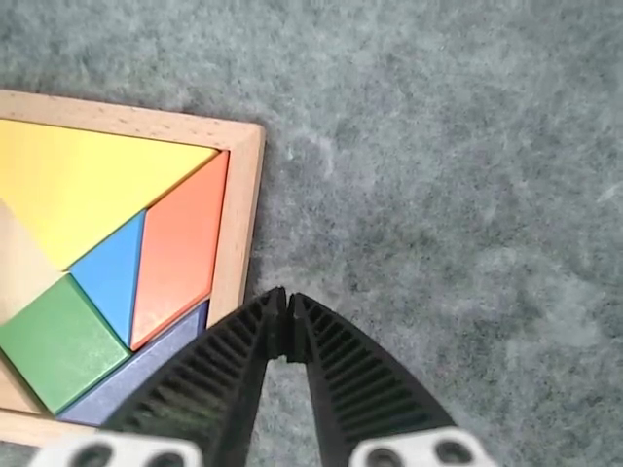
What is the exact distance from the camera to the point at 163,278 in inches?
5.86

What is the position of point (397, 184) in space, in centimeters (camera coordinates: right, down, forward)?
(2.7, -1.8, 15.5)

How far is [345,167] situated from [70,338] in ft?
0.366

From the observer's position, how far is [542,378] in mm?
155

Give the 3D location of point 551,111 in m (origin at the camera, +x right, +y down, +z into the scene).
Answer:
(0.079, -0.042, 0.152)

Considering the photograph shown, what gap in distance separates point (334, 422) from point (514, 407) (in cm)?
10.0

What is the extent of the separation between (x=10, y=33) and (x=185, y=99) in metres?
0.069

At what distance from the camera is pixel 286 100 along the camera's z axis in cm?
15.4

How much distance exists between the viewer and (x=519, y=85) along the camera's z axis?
0.497 feet

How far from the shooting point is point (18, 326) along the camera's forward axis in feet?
0.500

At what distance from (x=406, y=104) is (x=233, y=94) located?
6.1 centimetres

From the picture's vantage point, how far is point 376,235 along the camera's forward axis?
15.6 centimetres

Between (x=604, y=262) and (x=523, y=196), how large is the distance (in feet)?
0.119

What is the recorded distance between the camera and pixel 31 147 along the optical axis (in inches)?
5.88

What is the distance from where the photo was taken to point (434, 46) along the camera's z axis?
15.2 centimetres

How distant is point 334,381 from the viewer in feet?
0.313

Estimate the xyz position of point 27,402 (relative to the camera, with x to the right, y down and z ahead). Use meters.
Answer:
(-0.102, 0.059, 0.153)

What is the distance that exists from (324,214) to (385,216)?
0.071 ft
